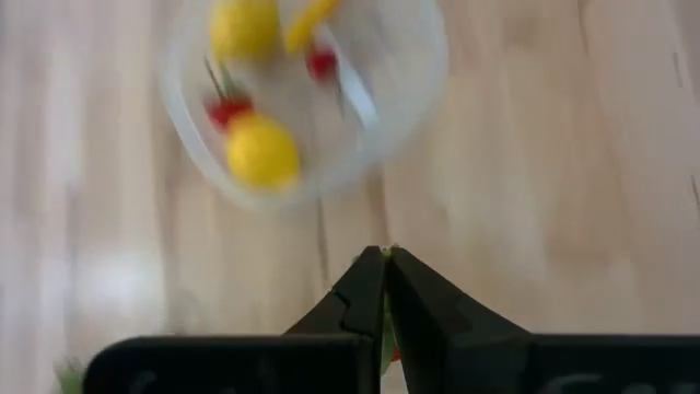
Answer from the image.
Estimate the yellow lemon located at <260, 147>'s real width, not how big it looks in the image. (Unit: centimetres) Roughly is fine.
4
